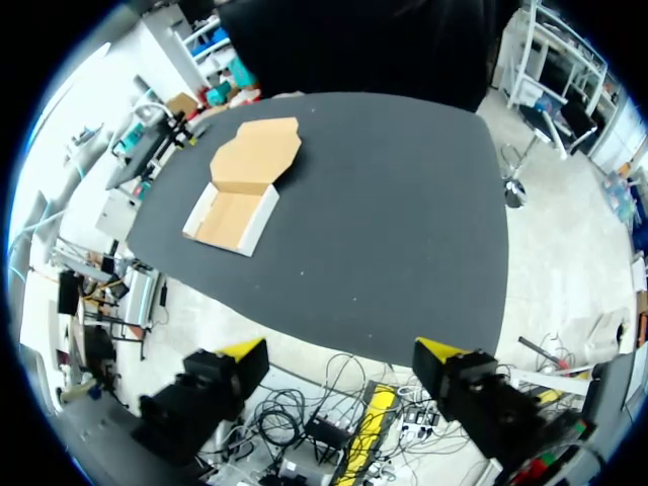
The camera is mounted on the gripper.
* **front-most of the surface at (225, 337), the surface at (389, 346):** the surface at (389, 346)
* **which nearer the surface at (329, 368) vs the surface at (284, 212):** the surface at (284, 212)
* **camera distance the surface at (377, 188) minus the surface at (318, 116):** -0.114 m
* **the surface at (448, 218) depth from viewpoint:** 0.343 m
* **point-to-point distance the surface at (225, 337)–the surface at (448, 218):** 1.326 m
